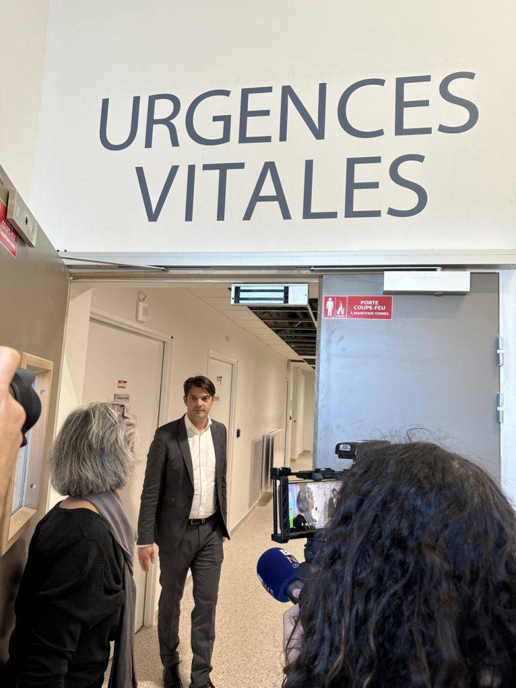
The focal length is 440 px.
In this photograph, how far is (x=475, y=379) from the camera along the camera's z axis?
1502 mm

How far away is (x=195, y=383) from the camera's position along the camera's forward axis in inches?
105

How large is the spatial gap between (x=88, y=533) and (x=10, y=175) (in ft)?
4.45

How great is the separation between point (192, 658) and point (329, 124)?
2.69 meters

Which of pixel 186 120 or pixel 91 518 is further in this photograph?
pixel 186 120

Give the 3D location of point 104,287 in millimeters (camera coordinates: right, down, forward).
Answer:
(-795, -295, 2301)

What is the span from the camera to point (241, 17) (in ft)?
5.91

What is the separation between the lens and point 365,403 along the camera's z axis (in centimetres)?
157

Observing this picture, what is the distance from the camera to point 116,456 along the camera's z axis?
4.44 feet

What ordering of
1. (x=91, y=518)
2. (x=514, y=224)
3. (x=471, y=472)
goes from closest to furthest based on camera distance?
(x=471, y=472) → (x=91, y=518) → (x=514, y=224)

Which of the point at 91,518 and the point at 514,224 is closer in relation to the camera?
the point at 91,518

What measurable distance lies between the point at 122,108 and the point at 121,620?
1.90 m

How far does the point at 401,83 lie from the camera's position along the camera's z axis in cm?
164

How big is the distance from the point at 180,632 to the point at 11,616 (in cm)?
201

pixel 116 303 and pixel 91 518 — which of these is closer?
pixel 91 518

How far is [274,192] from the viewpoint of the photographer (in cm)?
171

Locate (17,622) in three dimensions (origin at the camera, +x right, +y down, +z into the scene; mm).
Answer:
(-632, 731, 1165)

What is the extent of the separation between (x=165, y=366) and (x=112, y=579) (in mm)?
2014

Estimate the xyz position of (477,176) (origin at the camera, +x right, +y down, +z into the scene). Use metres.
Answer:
(0.78, -0.59, 1.57)

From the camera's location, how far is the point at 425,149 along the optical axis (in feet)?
5.26

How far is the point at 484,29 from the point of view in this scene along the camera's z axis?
161 centimetres

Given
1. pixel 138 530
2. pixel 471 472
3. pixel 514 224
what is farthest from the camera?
pixel 138 530

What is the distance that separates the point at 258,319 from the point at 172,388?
1.50 metres
